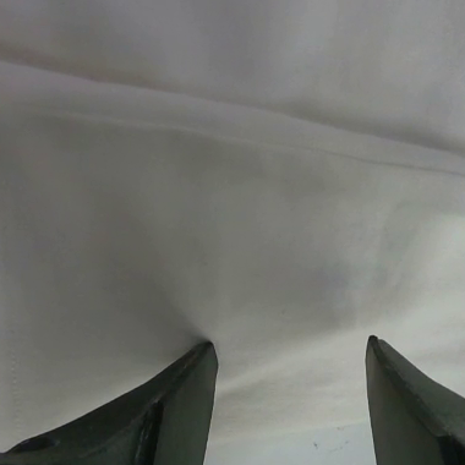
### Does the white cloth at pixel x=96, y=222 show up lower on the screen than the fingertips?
No

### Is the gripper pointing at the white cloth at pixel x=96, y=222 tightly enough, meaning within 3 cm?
No

